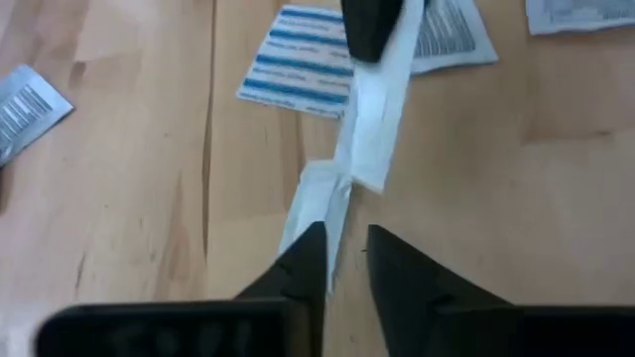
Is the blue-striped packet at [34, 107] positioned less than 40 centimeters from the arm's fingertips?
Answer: yes
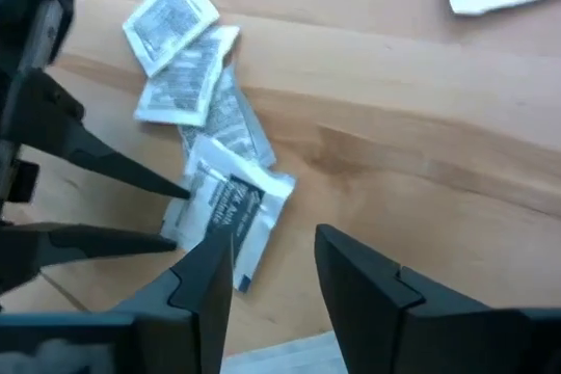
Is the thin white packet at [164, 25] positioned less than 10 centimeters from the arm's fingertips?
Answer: no
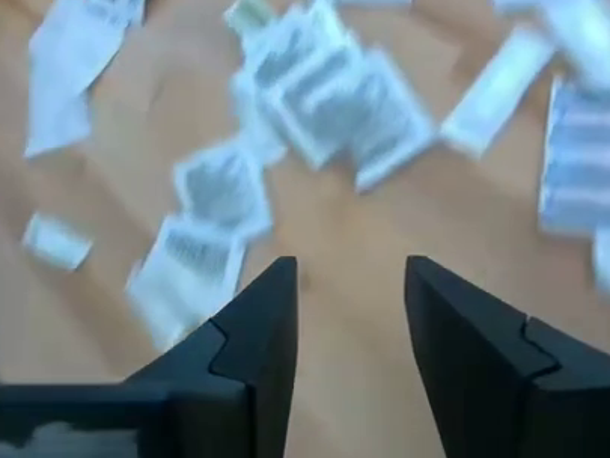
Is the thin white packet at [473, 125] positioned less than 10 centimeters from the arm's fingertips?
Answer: no
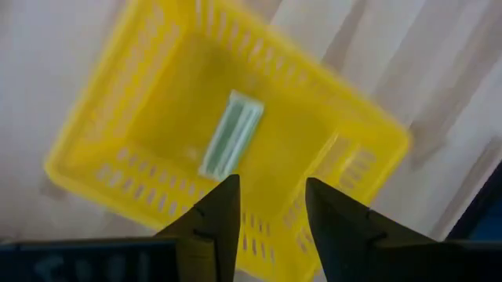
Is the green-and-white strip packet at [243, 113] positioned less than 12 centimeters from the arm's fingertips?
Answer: yes
